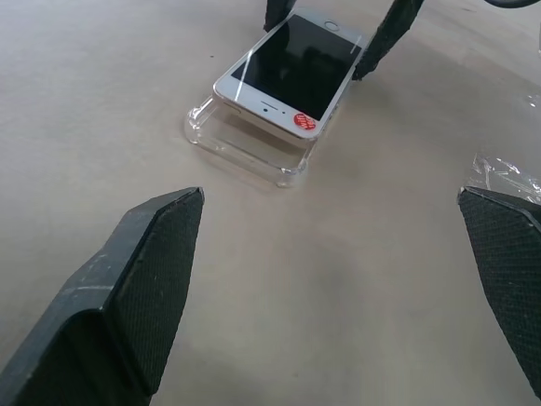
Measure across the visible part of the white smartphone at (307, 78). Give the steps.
Real size ≈ 5.5 cm
Endpoints: (252, 48), (339, 96)
Apparent size = √((339 − 252)² + (96 − 48)²) = 99 px
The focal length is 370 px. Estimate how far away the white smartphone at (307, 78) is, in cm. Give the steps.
Distance from the camera = focal length × real size / apparent size = 370 × 5.5 / 99 = 20.6 cm
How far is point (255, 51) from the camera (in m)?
0.200
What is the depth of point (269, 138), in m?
0.176
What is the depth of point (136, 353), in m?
0.061
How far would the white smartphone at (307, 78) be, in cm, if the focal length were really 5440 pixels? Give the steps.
Distance from the camera = focal length × real size / apparent size = 5440 × 5.5 / 99 = 302.2 cm
